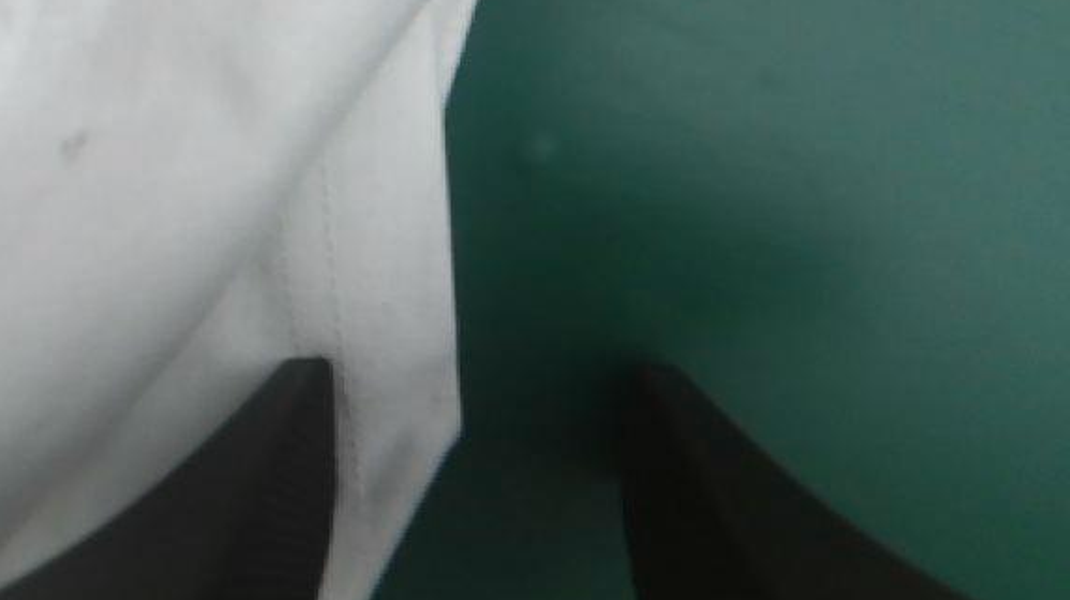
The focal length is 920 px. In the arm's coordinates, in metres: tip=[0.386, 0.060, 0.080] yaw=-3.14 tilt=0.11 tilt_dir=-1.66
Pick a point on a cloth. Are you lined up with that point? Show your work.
Cloth: at (174, 4)
Where the gripper would land: (479, 426)
Gap right in the picture ≈ -0.036 m
Gap up in the picture ≈ 0.054 m
Picture right, in the arm's axes = (cos(yaw), sin(yaw)) = (cos(-3.14), sin(-3.14)) = (-1.000, -0.002)
Picture up, in the arm's axes = (-sin(yaw), cos(yaw)) = (0.002, -1.000)
Move = gap right × picture right + gap up × picture up = -0.036 × (-1.000, -0.002) + 0.054 × (0.002, -1.000) = (0.036, -0.054) m
Target = tip + move = (0.386, 0.060) + (0.036, -0.054) = (0.422, 0.006) m
Distance to move = √(0.036² + (-0.054)²) = 0.065 m
Lined up (within 0.02 m)? 0.065 ≥ 0.02, so no
